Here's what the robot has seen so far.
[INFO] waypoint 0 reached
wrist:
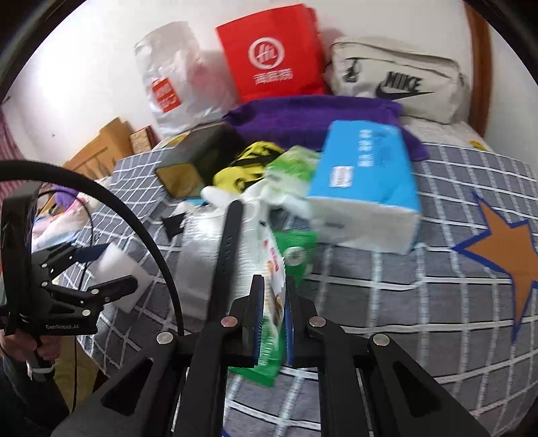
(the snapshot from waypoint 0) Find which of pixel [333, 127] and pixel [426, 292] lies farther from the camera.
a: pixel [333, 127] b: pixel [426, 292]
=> a
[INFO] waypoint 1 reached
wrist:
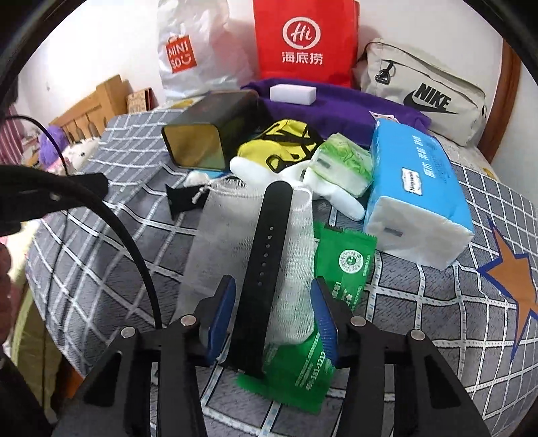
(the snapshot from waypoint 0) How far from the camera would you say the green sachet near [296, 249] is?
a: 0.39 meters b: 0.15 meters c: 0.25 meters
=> b
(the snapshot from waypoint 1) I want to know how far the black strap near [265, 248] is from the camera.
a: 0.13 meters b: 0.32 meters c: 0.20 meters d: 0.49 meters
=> a
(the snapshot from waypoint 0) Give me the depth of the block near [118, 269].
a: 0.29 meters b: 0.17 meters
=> b
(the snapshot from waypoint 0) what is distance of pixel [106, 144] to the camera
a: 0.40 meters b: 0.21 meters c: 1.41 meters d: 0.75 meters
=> d
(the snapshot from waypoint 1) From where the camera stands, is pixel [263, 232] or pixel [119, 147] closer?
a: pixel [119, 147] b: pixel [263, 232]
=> b
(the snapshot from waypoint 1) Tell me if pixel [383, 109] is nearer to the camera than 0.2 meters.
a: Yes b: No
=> b
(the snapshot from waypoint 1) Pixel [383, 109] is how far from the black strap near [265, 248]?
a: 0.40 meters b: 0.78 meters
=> a
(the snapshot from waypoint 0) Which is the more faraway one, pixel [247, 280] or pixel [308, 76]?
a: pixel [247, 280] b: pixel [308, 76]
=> b
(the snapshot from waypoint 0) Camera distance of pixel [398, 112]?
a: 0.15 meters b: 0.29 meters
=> b
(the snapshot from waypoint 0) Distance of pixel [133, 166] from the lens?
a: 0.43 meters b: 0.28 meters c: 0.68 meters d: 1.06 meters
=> a
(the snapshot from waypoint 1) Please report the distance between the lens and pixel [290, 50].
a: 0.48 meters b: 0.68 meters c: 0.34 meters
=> c
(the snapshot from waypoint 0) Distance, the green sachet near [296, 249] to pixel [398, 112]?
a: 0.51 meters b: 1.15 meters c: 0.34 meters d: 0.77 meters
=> c
